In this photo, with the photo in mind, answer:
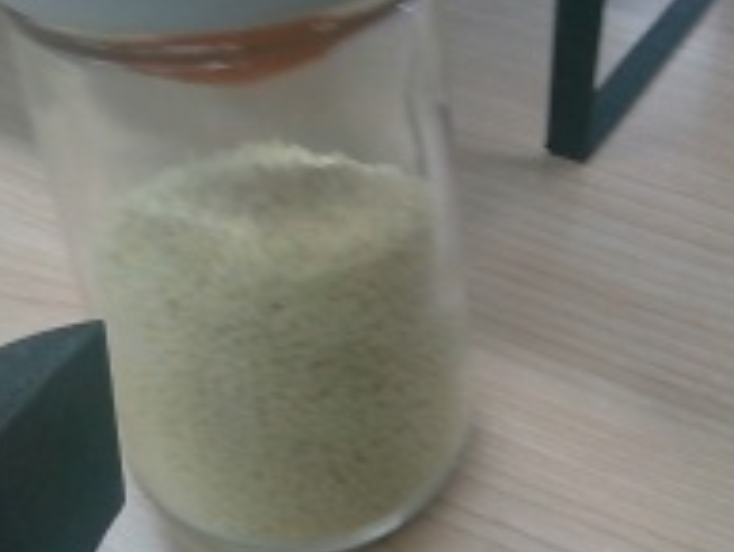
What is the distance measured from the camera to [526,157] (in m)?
0.17

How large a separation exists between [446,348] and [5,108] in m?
0.14

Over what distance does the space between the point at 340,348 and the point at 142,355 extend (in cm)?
1.9

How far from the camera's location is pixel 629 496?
0.11 metres

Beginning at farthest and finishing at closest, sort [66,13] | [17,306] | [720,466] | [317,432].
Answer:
[17,306]
[720,466]
[317,432]
[66,13]

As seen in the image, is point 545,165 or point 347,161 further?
point 545,165

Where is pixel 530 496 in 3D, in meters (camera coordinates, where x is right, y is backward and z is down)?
(0.022, -0.108, 0.029)

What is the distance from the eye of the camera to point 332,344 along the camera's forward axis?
0.08m

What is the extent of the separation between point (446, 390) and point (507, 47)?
0.433 ft

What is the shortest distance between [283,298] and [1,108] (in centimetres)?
14.5

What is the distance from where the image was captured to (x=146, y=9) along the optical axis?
0.06 metres

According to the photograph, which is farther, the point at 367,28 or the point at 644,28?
the point at 644,28

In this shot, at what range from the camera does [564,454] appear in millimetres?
113

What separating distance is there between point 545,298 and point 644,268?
1.9cm

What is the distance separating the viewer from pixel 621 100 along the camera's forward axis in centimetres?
17.7

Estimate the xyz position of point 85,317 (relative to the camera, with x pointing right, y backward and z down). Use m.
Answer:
(-0.046, -0.139, 0.007)

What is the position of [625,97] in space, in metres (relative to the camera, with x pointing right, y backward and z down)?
(0.057, -0.178, -0.039)

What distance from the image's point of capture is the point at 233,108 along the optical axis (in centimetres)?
6.7

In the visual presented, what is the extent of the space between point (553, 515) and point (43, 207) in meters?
0.11

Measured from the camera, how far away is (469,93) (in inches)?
7.43

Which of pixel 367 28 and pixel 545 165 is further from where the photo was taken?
pixel 545 165

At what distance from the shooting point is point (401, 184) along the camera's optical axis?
0.08m

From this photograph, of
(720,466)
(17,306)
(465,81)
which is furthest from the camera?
(465,81)
